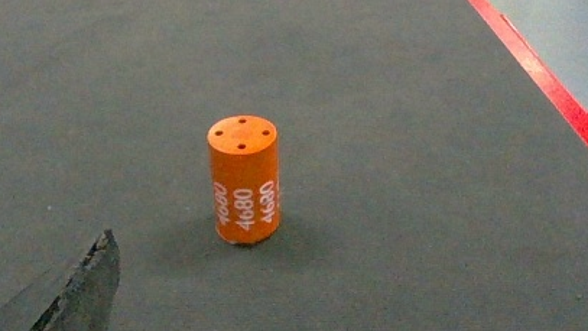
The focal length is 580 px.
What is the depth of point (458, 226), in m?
0.413
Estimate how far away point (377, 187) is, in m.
0.453
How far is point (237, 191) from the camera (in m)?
0.370
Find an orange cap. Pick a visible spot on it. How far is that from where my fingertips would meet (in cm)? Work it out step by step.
Where the fingertips would meet: at (356, 233), depth ≈ 10.1 cm
Orange cap: at (244, 181), depth ≈ 36.7 cm
Ahead = object depth - fingertip depth = 36.7 - 10.1 = 26.6 cm
Right of the fingertips ≈ -4.7 cm
Down from the fingertips ≈ 2.7 cm
Straight-line distance = √(ahead² + right² + down²) = √(26.6² + (-4.7)² + 2.7²) = 27.1 cm
